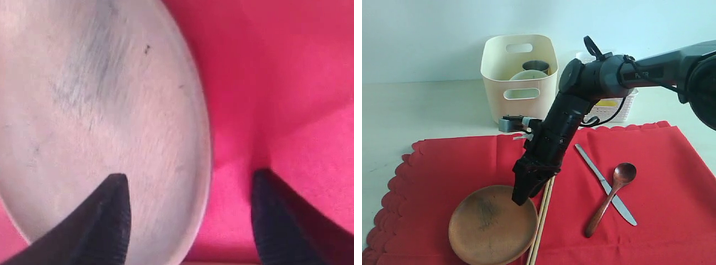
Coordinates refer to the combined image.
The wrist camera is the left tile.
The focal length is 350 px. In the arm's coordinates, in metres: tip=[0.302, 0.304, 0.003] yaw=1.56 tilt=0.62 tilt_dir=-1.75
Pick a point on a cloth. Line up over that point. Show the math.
Cloth: at (330, 120)
Spot straight below the gripper: (195, 194)
Gap right in the image ≈ 0.038 m
Gap up in the image ≈ 0.031 m
Image right, in the arm's axes = (cos(yaw), sin(yaw)) = (cos(1.56), sin(1.56)) = (0.011, 1.000)
Image up, in the arm's axes = (-sin(yaw), cos(yaw)) = (-1.000, 0.011)
Move = gap right × image right + gap up × image up = 0.038 × (0.011, 1.000) + 0.031 × (-1.000, 0.011) = (-0.031, 0.038) m
Target = tip + move = (0.302, 0.304) + (-0.031, 0.038) = (0.271, 0.342) m
Distance to move = √((-0.031)² + 0.038²) = 0.049 m
Lined up before moving (within 0.02 m)? 0.049 ≥ 0.02, so no
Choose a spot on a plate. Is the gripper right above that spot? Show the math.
Plate: at (80, 98)
Spot straight below the gripper: (195, 194)
Gap right in the image ≈ -0.068 m
Gap up in the image ≈ 0.022 m
Image right, in the arm's axes = (cos(yaw), sin(yaw)) = (cos(1.56), sin(1.56)) = (0.011, 1.000)
Image up, in the arm's axes = (-sin(yaw), cos(yaw)) = (-1.000, 0.011)
Move = gap right × image right + gap up × image up = -0.068 × (0.011, 1.000) + 0.022 × (-1.000, 0.011) = (-0.023, -0.068) m
Target = tip + move = (0.302, 0.304) + (-0.023, -0.068) = (0.279, 0.236) m
Distance to move = √((-0.023)² + (-0.068)²) = 0.072 m
Lined up (within 0.02 m)? 0.072 ≥ 0.02, so no
